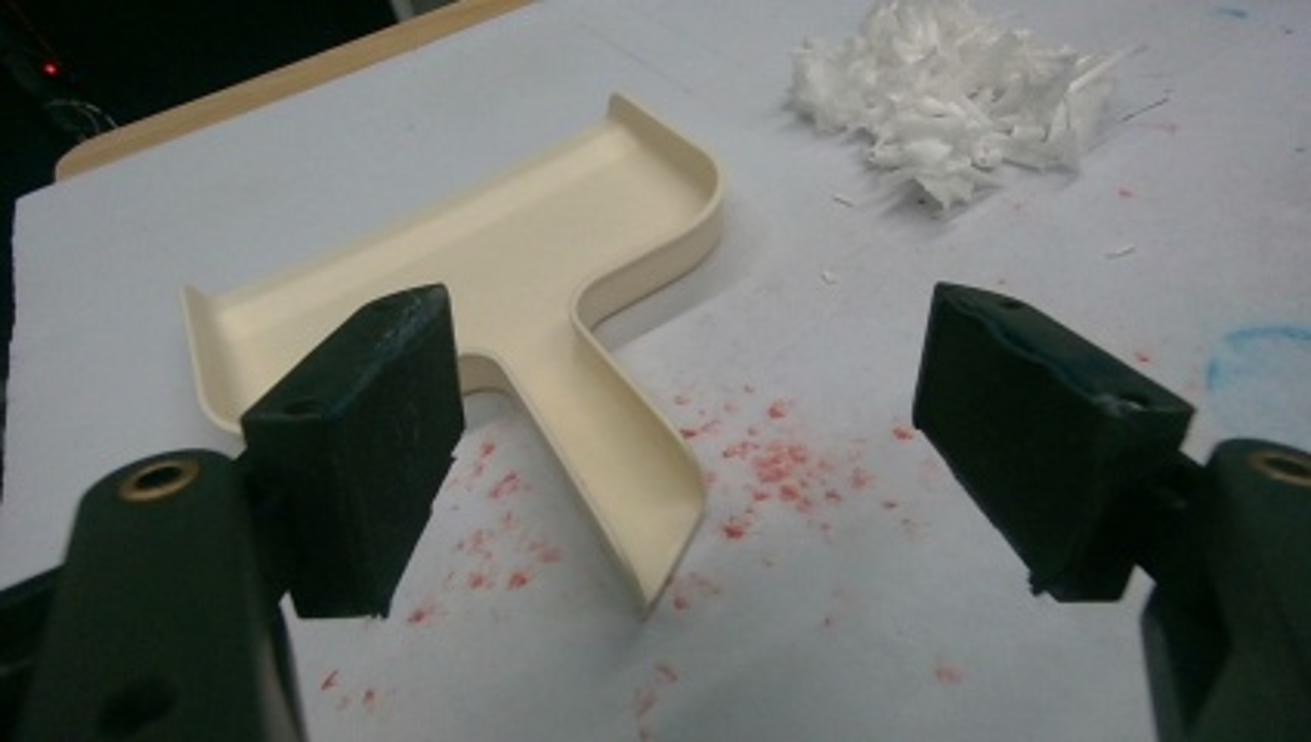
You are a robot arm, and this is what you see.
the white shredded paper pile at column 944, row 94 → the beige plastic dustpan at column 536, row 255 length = 175mm
